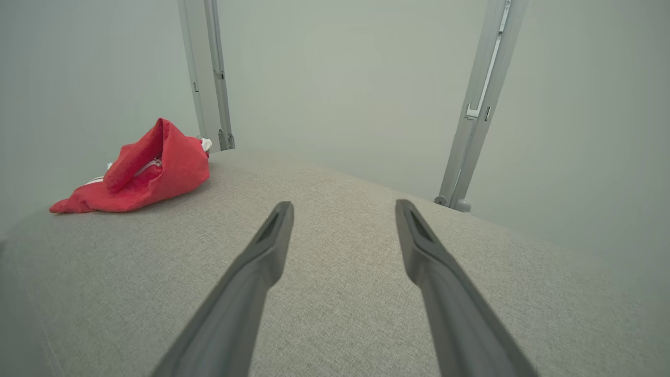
**What's the depth to the spot at <310, 358>? Use a full sentence.**
The estimated depth of the spot at <310, 358> from the camera is 8.3in.

**How far back from the lens is the spot at <147, 48>? Use a full sentence.**
The camera sees the spot at <147, 48> at a depth of 34.2in.

**What's the camera depth reading for the spot at <360, 247>? Use a full sentence.**
From the lens, the spot at <360, 247> is about 12.8in away.

